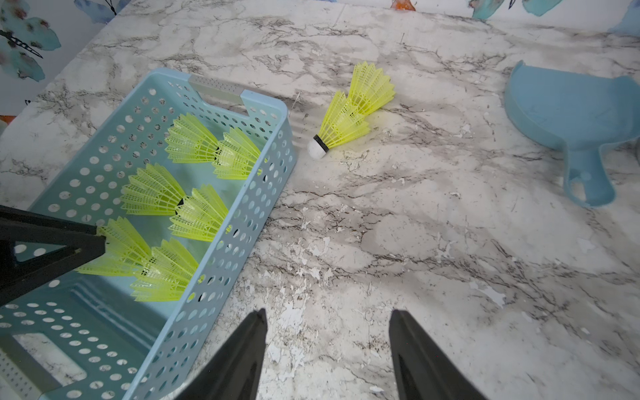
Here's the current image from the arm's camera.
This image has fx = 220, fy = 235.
Q1. From the wrist camera's point of view, how high or low is the blue dustpan seen at (576, 113) relative to the gripper's aim? Report lengths in cm.
A1. Up: 5.3 centimetres.

Q2. Compared with the jaws, is the neon yellow shuttlecock seen at (154, 193) on the left or the right?
A2. Left.

Q3. Lateral offset direction of the blue dustpan seen at (576, 113) relative to the TCP: left or right?
A3. Right.

Q4. How far is the blue dustpan seen at (576, 113) beyond where the jaws currently end, along the gripper axis? Report lengths in cm.
A4. ~23.2 centimetres.

Q5. Tool tip moves 9 centimetres along its heading. Still short of the neon yellow shuttlecock seen at (154, 193) afterwards?
A5. Yes.

